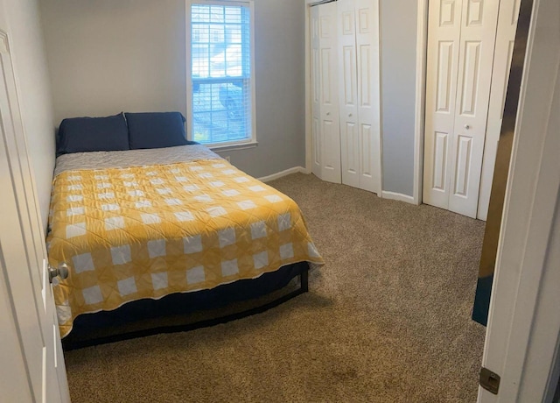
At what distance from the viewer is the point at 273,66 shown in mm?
5070

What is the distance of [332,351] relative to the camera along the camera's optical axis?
88.9 inches

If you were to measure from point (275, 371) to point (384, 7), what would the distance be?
334 centimetres

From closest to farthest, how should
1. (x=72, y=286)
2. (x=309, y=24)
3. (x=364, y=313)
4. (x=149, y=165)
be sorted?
1. (x=72, y=286)
2. (x=364, y=313)
3. (x=149, y=165)
4. (x=309, y=24)

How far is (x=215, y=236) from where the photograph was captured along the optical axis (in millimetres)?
2414

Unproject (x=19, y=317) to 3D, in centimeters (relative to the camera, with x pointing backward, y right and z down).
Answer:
(-65, -37, 16)

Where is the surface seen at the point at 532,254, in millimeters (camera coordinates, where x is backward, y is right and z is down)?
(-674, 370, 78)

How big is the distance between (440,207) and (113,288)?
9.88 feet

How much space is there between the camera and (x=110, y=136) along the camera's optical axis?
401 cm

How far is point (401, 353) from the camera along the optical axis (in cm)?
224

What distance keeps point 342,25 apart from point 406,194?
70.7 inches

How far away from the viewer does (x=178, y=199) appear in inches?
108

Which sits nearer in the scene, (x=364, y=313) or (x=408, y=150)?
(x=364, y=313)

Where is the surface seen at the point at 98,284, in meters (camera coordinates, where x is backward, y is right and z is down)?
(-2.22, -0.88, 0.40)

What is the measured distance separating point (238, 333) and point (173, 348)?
34cm

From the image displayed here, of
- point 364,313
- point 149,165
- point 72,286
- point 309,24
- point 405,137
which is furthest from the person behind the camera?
point 309,24

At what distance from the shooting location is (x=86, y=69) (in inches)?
162

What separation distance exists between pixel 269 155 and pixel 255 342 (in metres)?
3.22

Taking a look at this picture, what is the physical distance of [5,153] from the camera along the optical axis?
699 mm

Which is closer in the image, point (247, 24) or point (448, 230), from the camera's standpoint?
point (448, 230)

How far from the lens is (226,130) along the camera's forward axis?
16.4ft

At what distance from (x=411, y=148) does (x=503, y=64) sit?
1.06 m
